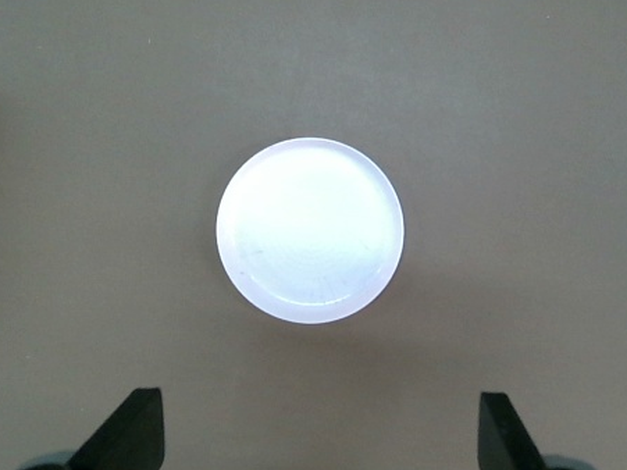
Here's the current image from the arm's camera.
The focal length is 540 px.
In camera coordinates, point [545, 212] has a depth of 53.2 centimetres.
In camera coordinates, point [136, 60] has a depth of 54.4 centimetres.
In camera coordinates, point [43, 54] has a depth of 55.0 centimetres.
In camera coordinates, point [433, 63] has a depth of 52.1 centimetres.
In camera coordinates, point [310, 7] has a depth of 52.3 centimetres.
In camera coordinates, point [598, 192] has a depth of 52.5 centimetres.
